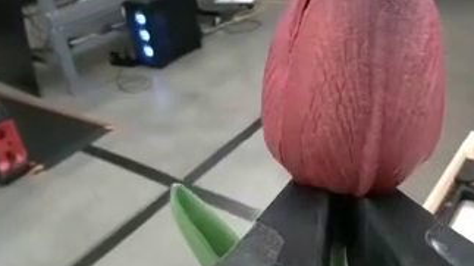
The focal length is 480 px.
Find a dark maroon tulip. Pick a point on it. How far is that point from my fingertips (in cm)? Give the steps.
Where the fingertips would meet: at (336, 186), depth ≈ 11.0 cm
Dark maroon tulip: at (354, 69), depth ≈ 8.3 cm
Forward = object depth - fingertip depth = 8.3 - 11.0 = -2.7 cm
Right of the fingertips ≈ 0.1 cm
Down from the fingertips ≈ -2.5 cm
Distance = √(forward² + right² + down²) = √((-2.7)² + 0.1² + (-2.5)²) = 3.7 cm
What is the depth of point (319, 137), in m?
0.09
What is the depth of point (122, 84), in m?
3.33
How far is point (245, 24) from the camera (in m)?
4.24
